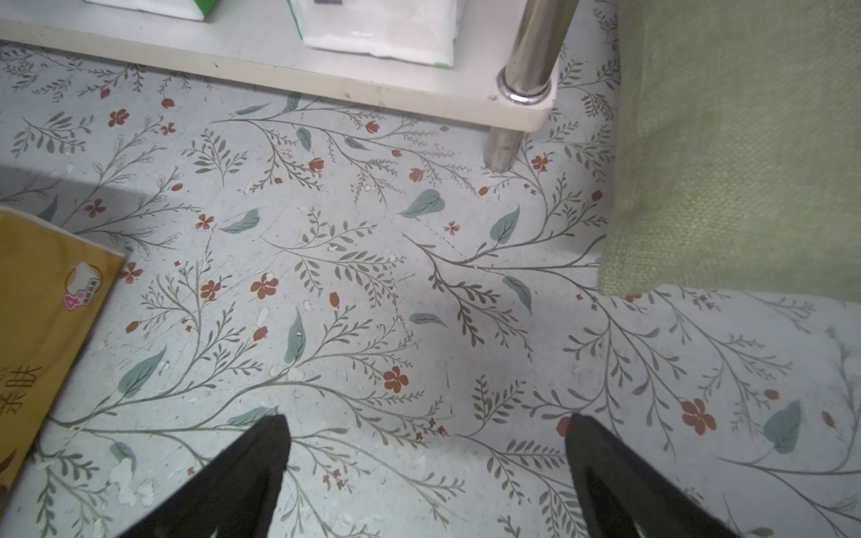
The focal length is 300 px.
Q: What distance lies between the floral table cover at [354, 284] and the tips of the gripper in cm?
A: ~12.7 cm.
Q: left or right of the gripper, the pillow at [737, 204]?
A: Right.
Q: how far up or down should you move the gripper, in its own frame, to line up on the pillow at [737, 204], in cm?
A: Up 5.4 cm.
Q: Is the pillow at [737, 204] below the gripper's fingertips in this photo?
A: No.
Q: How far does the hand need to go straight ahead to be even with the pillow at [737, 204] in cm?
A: ~5.6 cm.
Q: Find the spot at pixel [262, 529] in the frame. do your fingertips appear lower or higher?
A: Higher.
